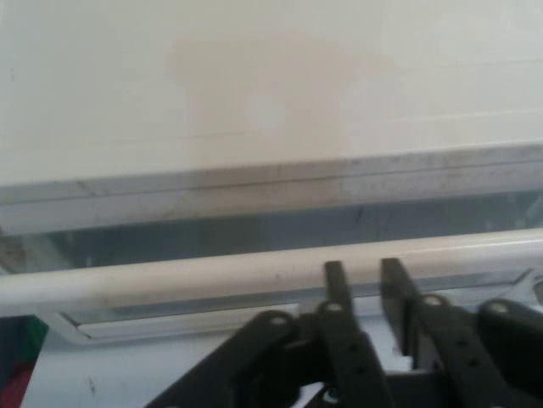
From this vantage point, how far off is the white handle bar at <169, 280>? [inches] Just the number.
9.4
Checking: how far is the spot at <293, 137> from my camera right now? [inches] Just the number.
10.0
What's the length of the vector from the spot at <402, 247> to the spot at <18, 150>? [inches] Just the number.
7.5
